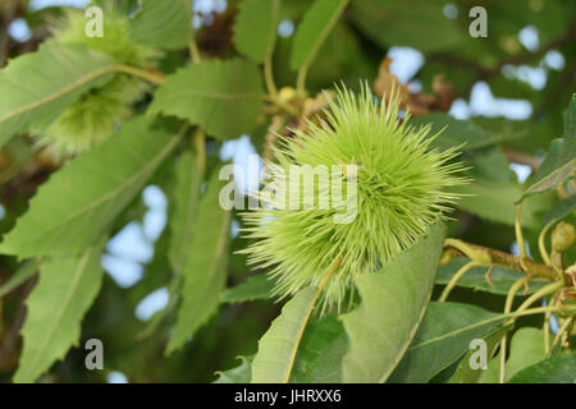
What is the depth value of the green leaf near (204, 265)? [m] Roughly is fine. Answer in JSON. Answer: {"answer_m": 0.45}
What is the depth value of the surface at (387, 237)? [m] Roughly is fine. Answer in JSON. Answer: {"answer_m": 0.33}
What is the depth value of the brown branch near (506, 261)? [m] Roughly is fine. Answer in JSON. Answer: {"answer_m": 0.34}
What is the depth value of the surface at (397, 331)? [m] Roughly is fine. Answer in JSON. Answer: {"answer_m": 0.30}
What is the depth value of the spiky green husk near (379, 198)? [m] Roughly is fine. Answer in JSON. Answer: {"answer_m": 0.33}
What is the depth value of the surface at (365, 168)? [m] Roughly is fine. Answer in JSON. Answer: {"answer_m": 0.33}
